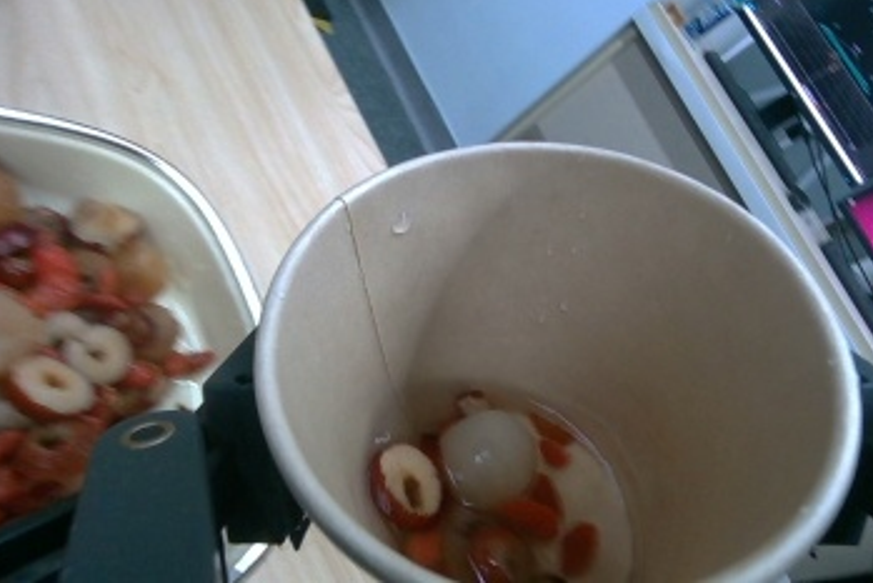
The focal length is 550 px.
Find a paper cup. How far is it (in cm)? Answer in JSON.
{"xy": [559, 359], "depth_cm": 12.9}
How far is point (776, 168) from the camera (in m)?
1.377
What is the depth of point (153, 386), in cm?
15.4
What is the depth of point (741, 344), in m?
0.087
